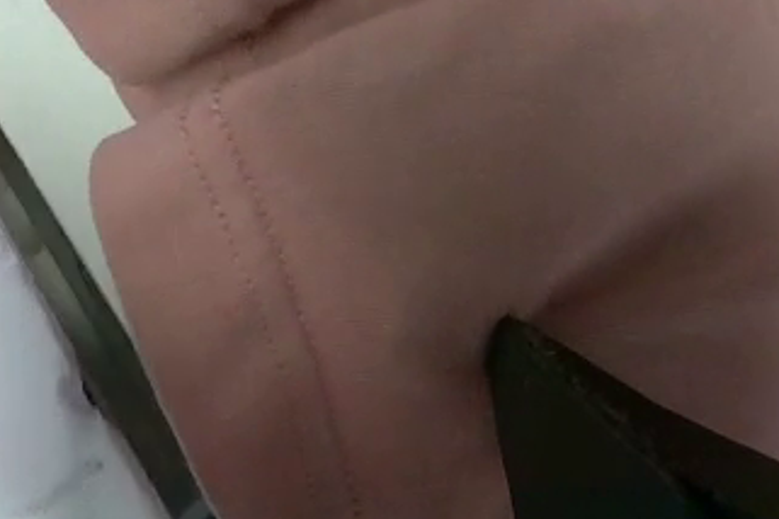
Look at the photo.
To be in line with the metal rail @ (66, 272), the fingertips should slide 3.6 cm left.
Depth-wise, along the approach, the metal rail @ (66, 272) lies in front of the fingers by 3.2 cm.
